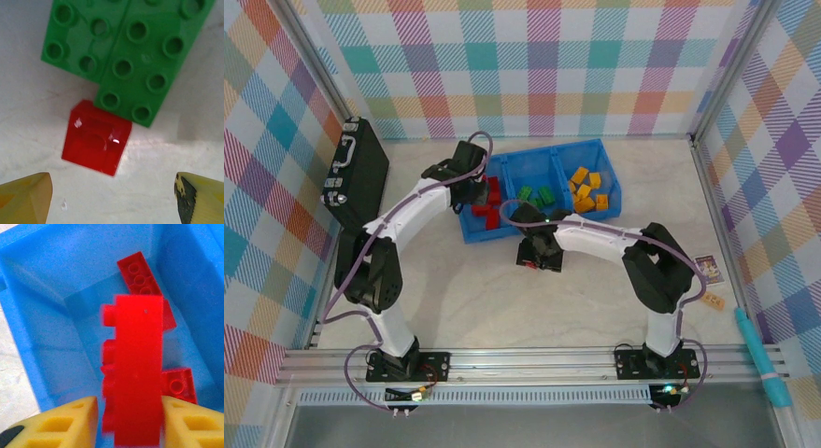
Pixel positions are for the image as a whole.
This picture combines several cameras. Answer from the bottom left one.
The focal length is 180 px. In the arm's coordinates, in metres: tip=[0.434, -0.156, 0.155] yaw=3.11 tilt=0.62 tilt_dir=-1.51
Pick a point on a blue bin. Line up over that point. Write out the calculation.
Blue bin: at (25, 340)
Spot straight below the gripper: (127, 406)
Offset right in the picture ≈ -0.069 m
Offset up in the picture ≈ 0.037 m
Picture right, in the arm's axes = (cos(yaw), sin(yaw)) = (cos(3.11), sin(3.11)) = (-1.000, 0.032)
Picture up, in the arm's axes = (-sin(yaw), cos(yaw)) = (-0.032, -1.000)
Move = offset right × picture right + offset up × picture up = -0.069 × (-1.000, 0.032) + 0.037 × (-0.032, -1.000) = (0.068, -0.039) m
New position = tip + move = (0.434, -0.156) + (0.068, -0.039) = (0.502, -0.195) m
Distance to move = √(0.068² + (-0.039)²) = 0.078 m
Lined up before the move (within 0.02 m)? 0.078 ≥ 0.02, so no
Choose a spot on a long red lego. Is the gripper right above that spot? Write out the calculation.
Long red lego: at (135, 364)
Spot straight below the gripper: (127, 406)
Offset right in the picture ≈ 0.005 m
Offset up in the picture ≈ 0.020 m
Picture right, in the arm's axes = (cos(yaw), sin(yaw)) = (cos(3.11), sin(3.11)) = (-1.000, 0.032)
Picture up, in the arm's axes = (-sin(yaw), cos(yaw)) = (-0.032, -1.000)
Move = offset right × picture right + offset up × picture up = 0.005 × (-1.000, 0.032) + 0.020 × (-0.032, -1.000) = (-0.006, -0.020) m
New position = tip + move = (0.434, -0.156) + (-0.006, -0.020) = (0.428, -0.176) m
Distance to move = √((-0.006)² + (-0.020)²) = 0.021 m
Lined up (within 0.02 m)? 0.021 ≥ 0.02, so no
